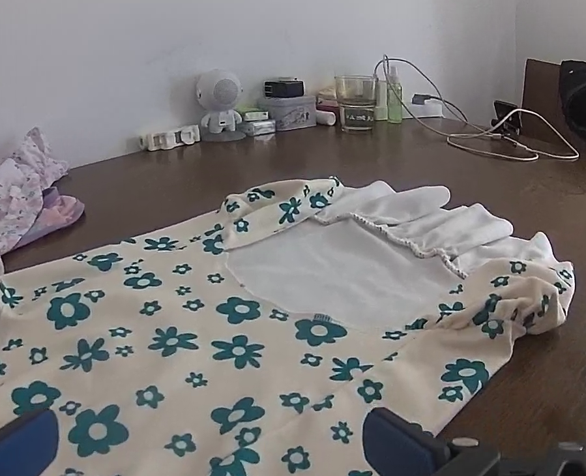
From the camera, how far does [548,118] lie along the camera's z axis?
1.331m

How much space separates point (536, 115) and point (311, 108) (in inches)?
19.63

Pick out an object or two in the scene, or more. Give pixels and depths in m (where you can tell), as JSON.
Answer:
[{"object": "glass", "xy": [357, 104]}, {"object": "brown wooden table", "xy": [571, 192], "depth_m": 0.615}]

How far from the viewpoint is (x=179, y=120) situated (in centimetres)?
87.7

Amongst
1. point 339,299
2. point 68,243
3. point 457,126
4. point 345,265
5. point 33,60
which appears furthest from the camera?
point 457,126

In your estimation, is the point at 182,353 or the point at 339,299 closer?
the point at 182,353

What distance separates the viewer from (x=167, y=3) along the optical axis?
0.793m

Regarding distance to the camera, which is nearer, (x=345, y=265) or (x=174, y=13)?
(x=345, y=265)

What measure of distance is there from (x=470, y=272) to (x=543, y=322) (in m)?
0.091

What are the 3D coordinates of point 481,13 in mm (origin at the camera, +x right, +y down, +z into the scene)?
(644, -748, 1397)

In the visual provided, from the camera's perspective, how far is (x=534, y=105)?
137.4cm

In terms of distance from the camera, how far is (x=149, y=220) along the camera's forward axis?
0.499 metres

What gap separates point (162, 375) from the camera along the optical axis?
0.842 ft

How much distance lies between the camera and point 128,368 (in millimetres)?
262

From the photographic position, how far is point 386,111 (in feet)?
3.335

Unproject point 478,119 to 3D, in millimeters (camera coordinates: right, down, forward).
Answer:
(624, -402, 1494)

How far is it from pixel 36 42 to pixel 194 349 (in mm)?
653

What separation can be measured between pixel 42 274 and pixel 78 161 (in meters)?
0.469
